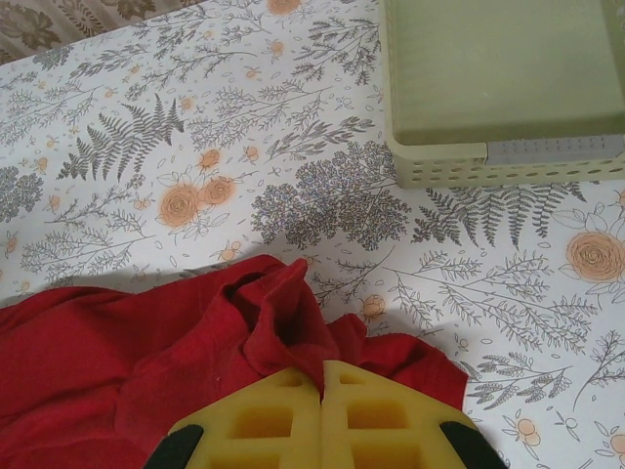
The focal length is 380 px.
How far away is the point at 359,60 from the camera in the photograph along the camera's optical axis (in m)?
0.391

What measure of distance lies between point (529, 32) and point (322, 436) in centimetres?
42.1

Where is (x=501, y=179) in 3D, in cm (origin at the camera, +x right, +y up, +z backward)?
(15.0, 4.4, -30.6)

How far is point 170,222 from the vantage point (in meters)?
0.375

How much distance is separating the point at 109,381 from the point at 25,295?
166 millimetres

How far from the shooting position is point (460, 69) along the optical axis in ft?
1.177

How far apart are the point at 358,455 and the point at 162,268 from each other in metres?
0.339

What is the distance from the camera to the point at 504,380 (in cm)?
27.6

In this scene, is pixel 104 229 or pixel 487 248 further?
pixel 104 229

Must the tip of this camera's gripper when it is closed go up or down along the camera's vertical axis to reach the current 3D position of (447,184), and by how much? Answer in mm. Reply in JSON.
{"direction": "up", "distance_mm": 78}

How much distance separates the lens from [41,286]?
1.252 ft

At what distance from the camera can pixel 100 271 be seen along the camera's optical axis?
374 millimetres

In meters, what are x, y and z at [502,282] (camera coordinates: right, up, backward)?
(0.147, -0.038, -0.297)

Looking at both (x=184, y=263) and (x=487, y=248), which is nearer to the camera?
(x=487, y=248)

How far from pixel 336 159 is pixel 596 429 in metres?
0.284

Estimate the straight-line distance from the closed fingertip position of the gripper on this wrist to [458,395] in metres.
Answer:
0.214

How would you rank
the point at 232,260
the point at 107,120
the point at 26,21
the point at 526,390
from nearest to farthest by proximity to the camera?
the point at 526,390, the point at 232,260, the point at 107,120, the point at 26,21

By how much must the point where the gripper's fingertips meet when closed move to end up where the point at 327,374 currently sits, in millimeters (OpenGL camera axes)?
(1, 5, 11)

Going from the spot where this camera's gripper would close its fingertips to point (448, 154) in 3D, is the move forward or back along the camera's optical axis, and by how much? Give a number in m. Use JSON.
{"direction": "forward", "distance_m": 0.159}

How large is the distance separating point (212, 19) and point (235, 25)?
3.6 cm

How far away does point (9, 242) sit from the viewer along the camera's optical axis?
0.408 metres

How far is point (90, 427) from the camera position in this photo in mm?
291

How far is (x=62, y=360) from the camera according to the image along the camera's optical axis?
30.6 centimetres

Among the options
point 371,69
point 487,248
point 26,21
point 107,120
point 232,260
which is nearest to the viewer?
point 487,248

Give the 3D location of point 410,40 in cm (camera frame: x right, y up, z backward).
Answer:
(9.6, 19.4, -38.0)

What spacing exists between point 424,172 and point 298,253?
0.126 m

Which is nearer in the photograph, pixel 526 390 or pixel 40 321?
pixel 526 390
